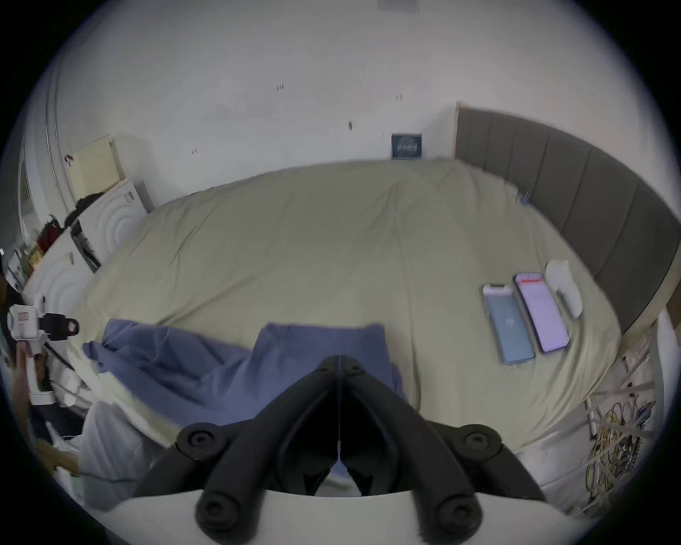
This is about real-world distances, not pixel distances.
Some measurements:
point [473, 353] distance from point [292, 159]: 46.6 inches
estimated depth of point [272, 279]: 14.0 inches
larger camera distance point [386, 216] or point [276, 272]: Point [386, 216]
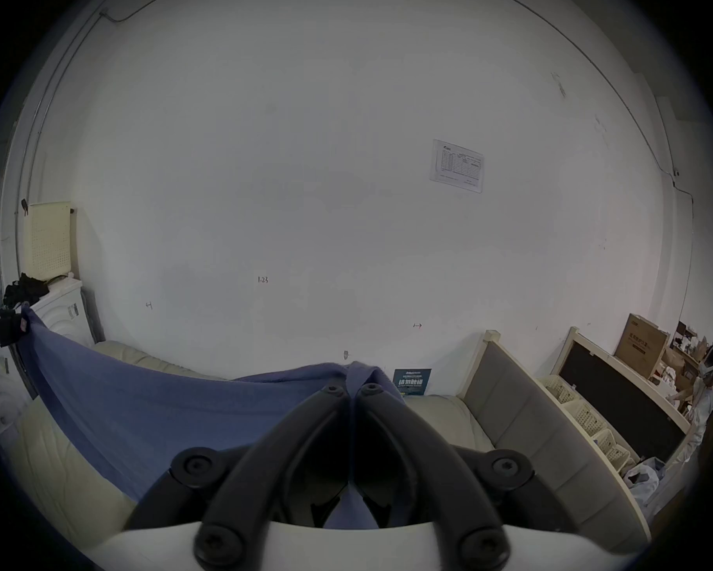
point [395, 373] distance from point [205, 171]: 44.8 inches
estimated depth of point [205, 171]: 25.0 inches
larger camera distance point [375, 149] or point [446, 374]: Point [446, 374]
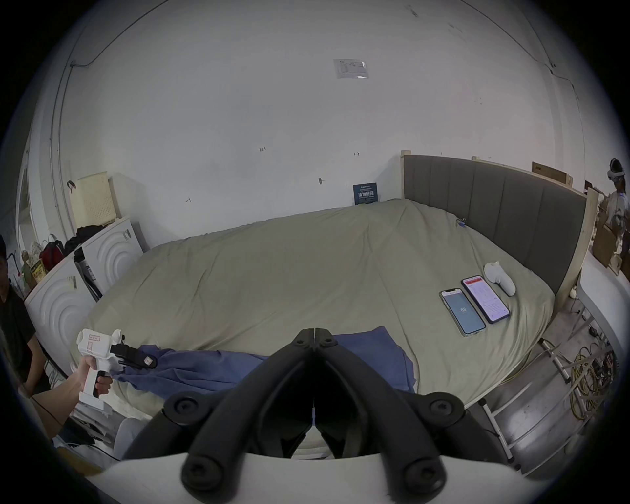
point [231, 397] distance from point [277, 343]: 13.9 inches
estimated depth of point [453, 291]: 15.5 inches
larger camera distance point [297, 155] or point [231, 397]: Point [297, 155]
